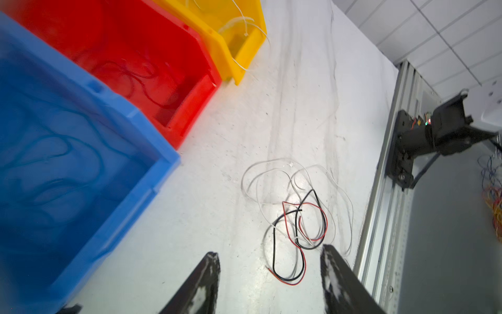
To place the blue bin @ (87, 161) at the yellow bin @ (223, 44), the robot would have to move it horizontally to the right in the image.
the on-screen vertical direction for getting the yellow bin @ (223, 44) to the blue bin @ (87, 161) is down
